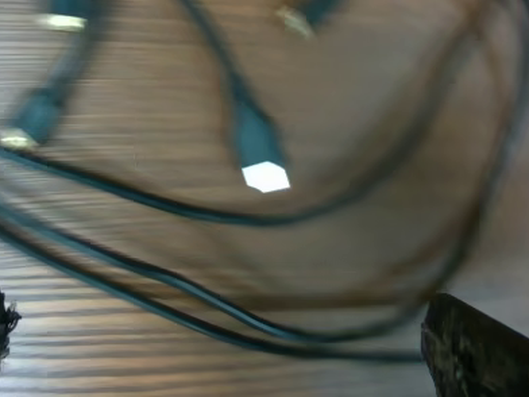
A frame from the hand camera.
[request] If a tool sweeps the black connector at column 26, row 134 leftward in the camera image, does the black connector get closer to the plug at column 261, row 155?
[reply] No.
[request] If the black connector were pushed a little toward the right edge of the frame, would it get farther from the centre?
[reply] No.
